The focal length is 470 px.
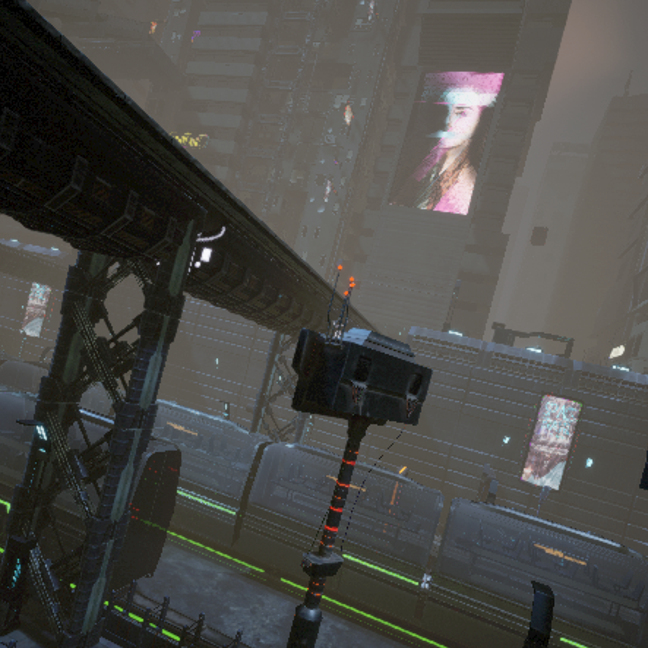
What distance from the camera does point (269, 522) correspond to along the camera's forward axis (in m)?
19.4

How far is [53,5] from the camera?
44.2 meters

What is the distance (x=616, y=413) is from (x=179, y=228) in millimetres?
32323

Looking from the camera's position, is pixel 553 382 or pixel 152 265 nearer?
pixel 152 265

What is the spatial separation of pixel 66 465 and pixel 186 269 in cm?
598

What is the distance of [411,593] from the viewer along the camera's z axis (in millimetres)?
17382

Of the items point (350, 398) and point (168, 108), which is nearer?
point (350, 398)

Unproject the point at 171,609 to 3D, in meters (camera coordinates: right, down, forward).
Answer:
(-5.15, 9.64, 14.62)

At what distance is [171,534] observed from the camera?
21658mm

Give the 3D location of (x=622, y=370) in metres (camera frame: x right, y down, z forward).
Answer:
(20.81, 3.46, 33.11)

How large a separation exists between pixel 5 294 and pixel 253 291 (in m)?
46.6

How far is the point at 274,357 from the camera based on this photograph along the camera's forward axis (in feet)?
82.9

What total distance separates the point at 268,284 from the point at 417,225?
35469 millimetres

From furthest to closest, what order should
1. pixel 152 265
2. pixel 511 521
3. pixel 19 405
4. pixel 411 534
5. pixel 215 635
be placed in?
pixel 511 521, pixel 411 534, pixel 19 405, pixel 215 635, pixel 152 265

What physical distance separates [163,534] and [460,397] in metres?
24.7

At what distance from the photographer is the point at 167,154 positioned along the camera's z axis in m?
9.80

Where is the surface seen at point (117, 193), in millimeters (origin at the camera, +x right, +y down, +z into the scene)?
(-4038, -2475, 9389)

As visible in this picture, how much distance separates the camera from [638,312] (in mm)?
53505

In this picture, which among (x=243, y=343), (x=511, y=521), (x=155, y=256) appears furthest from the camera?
(x=243, y=343)

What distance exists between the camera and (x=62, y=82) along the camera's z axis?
313 inches

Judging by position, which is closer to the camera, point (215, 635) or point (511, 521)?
point (215, 635)

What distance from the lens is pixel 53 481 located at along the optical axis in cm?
1262

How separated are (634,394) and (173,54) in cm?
6319
